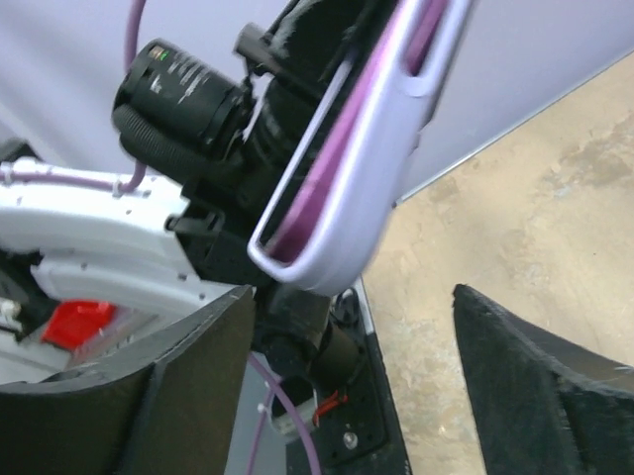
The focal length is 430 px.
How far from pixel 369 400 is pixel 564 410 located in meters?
0.373

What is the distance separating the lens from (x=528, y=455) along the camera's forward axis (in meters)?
0.080

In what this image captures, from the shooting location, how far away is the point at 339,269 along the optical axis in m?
0.078

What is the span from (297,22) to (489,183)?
1.461 ft

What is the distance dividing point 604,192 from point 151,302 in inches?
17.72

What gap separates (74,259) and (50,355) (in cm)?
276.2

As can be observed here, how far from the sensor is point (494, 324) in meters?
0.101

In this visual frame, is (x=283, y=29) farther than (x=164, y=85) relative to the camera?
No

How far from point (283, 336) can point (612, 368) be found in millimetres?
312

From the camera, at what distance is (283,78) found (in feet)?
0.524

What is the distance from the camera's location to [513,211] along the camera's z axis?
1.541ft

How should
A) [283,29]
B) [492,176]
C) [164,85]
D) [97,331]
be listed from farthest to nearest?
1. [97,331]
2. [492,176]
3. [164,85]
4. [283,29]

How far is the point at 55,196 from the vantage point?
333mm

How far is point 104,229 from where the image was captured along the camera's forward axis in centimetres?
32.3

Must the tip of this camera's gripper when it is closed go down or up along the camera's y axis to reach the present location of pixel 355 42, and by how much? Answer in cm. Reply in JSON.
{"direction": "up", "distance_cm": 9.2}

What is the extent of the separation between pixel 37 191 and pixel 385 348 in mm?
344

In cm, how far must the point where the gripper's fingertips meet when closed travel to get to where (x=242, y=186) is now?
13.6

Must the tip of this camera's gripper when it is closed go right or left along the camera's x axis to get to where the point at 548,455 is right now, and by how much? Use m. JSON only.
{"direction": "right", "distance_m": 0.029}

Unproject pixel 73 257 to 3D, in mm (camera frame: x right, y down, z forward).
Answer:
(-207, 17, 384)

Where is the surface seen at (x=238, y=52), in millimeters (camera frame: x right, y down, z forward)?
(-29, -69, 163)

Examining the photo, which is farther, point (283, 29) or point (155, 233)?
point (155, 233)

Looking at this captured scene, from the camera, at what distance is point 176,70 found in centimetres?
22.9

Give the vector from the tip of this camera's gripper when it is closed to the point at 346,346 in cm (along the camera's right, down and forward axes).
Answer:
(1.9, 8.3, 28.7)

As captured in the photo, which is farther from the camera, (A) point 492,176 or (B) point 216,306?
(A) point 492,176

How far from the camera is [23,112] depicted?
0.646 meters

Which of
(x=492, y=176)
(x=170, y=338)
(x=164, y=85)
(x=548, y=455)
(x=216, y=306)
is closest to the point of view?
(x=548, y=455)

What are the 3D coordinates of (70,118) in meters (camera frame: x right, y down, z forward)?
(-0.351, -0.171, 0.648)
